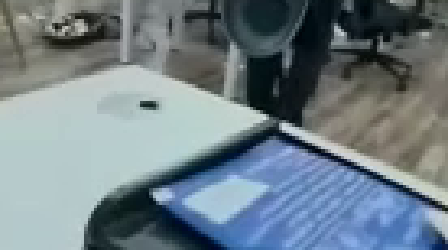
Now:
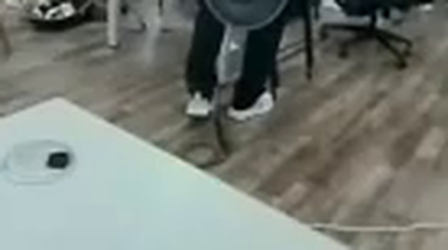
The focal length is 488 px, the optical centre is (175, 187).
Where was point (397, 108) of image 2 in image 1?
[399, 127]
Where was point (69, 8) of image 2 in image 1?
[82, 26]
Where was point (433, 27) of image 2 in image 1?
[431, 53]
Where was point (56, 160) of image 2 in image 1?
[148, 106]
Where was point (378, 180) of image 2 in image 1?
hidden
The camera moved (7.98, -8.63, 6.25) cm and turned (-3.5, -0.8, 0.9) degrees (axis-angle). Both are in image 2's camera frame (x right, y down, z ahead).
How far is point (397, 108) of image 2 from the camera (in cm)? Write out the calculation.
Same point in image 1: (399, 127)
Lens distortion: too large to triangulate
Depth ≈ 235.7 cm
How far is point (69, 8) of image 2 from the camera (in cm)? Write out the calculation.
Same point in image 1: (82, 26)
Lens distortion: too large to triangulate
Depth ≈ 299.9 cm
